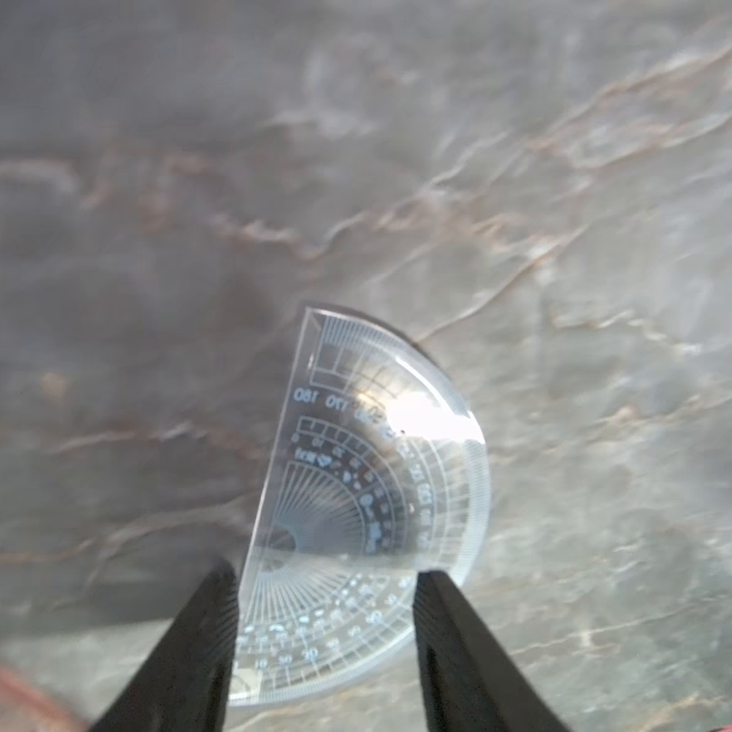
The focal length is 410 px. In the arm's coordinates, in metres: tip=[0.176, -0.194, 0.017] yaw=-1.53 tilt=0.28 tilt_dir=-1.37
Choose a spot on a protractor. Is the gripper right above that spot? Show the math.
Protractor: pixel (362, 493)
Going straight down, the gripper lands at: (310, 570)
Offset right in the picture ≈ 0.013 m
Offset up in the picture ≈ 0.019 m
Picture right, in the arm's axes = (cos(yaw), sin(yaw)) = (cos(-1.53), sin(-1.53)) = (0.041, -0.999)
Picture up, in the arm's axes = (-sin(yaw), cos(yaw)) = (0.999, 0.041)
Move = offset right × picture right + offset up × picture up = 0.013 × (0.041, -0.999) + 0.019 × (0.999, 0.041) = (0.020, -0.012) m
Target = tip + move = (0.176, -0.194) + (0.020, -0.012) = (0.196, -0.206) m
Length of the move = √(0.020² + (-0.012)²) = 0.023 m
Lined up (within 0.02 m)? 0.023 ≥ 0.02, so no
